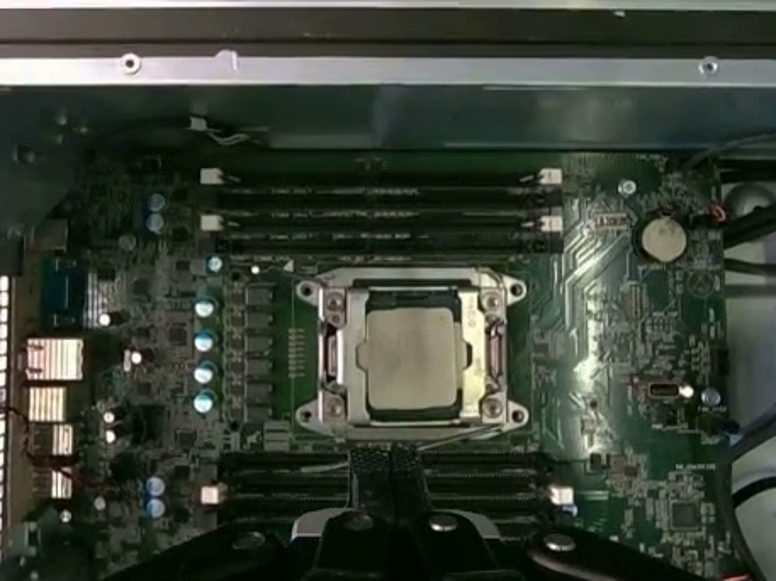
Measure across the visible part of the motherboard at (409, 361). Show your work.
True size: about 30.1 cm
Endpoints: (26, 358), (725, 364)
Size in pixels = sqrt((725 - 26)^2 + (364 - 358)^2) = 699 px
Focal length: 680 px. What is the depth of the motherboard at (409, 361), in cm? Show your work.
Depth = focal length * true size / size in pixels = 680 * 30.1 / 699 = 29.3 cm
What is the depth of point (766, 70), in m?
0.159
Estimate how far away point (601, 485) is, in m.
0.298
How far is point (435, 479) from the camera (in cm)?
29.4
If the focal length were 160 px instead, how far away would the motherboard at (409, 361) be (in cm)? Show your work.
Depth = focal length * true size / size in pixels = 160 * 30.1 / 699 = 6.9 cm
